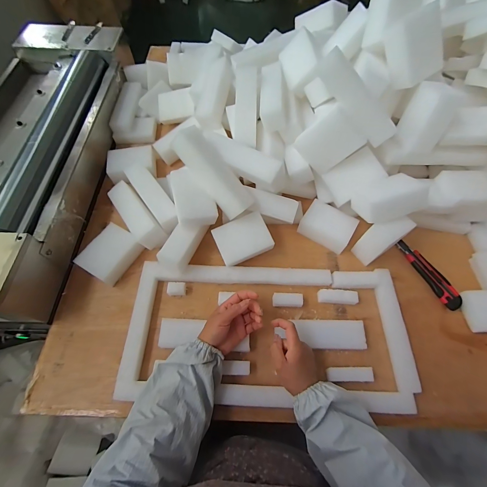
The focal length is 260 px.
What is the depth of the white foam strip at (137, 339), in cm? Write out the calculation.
Edges: (156, 263), (126, 401)
Actual span ≈ 27.8 cm
Span in pixels = sqrt((156 - 126)^2 + (401 - 263)^2) = 141 px
Distance from the camera = focal length * actual span / span in pixels = 260 * 27.8 / 141 = 51.3 cm
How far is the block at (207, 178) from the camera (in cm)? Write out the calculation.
Edges: (180, 131), (242, 212)
Actual span ≈ 20.9 cm
Span in pixels = sqrt((242 - 180)^2 + (212 - 131)^2) = 102 px
Distance from the camera = focal length * actual span / span in pixels = 260 * 20.9 / 102 = 53.3 cm
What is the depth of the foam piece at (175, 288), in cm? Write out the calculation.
Edges: (166, 289), (186, 289)
Actual span ≈ 4.1 cm
Span in pixels = 186 - 166 = 20 px
Distance from the camera = focal length * actual span / span in pixels = 260 * 4.1 / 20 = 53.3 cm
